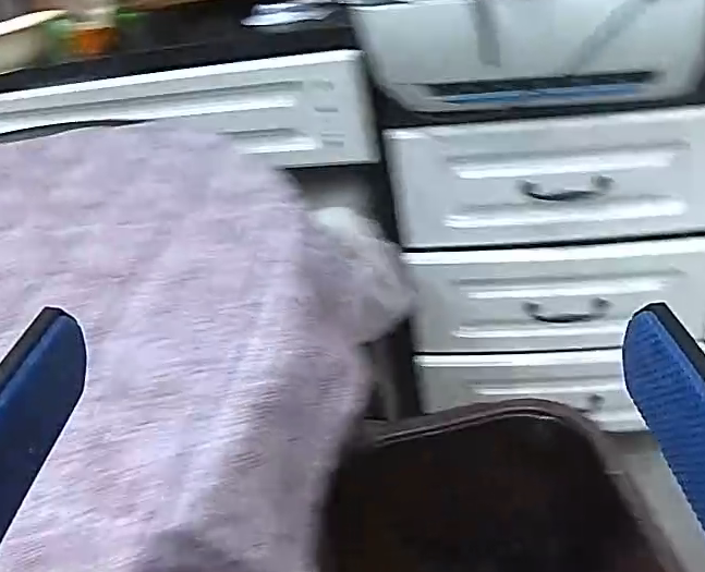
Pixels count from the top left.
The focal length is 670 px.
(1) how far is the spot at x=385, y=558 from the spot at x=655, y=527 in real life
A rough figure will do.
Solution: Around 26 centimeters
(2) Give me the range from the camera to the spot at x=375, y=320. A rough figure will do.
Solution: Around 45 centimeters
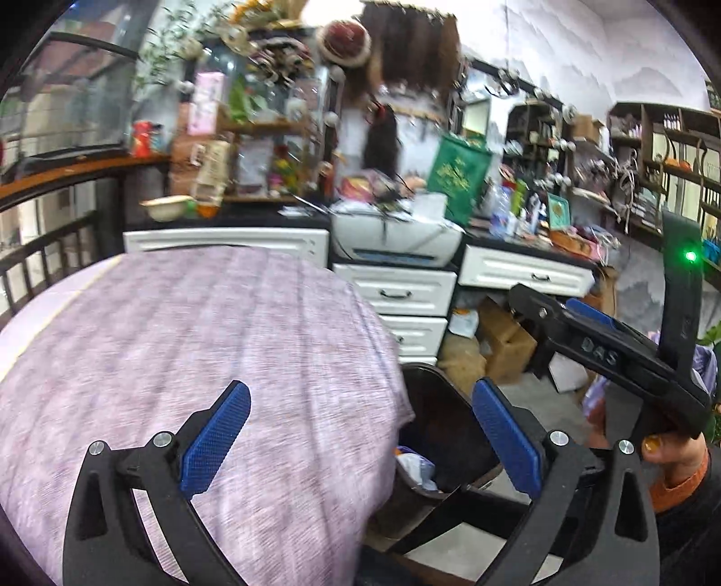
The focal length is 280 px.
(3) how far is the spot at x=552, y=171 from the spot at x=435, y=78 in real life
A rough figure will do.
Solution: Around 87 centimeters
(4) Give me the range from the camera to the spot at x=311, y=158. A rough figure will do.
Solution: Around 102 centimeters
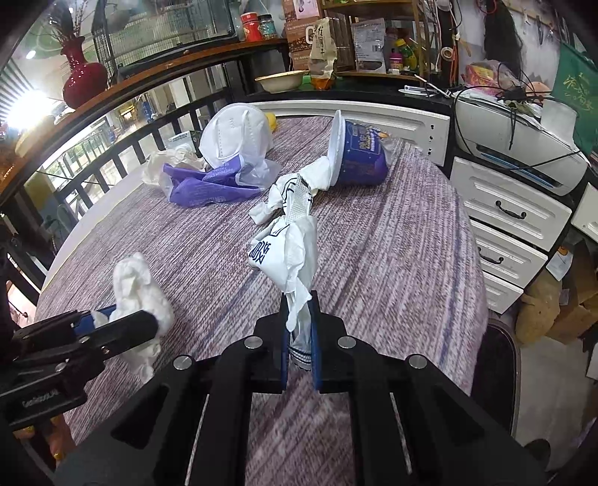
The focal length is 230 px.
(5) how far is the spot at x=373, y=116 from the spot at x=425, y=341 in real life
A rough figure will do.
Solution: Around 62 centimeters
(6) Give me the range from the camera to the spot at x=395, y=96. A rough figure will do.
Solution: Around 50 centimeters
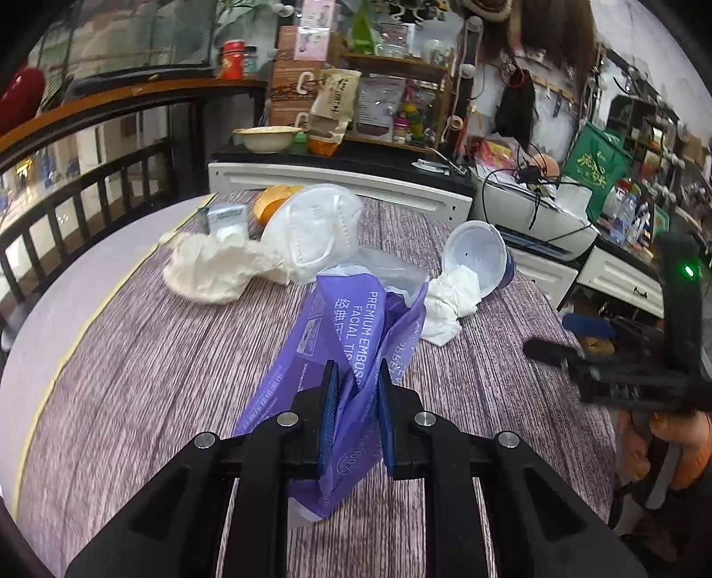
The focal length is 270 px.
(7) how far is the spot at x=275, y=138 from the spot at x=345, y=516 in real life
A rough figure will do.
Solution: Around 81 centimeters
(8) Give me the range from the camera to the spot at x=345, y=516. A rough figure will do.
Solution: Around 13 centimeters
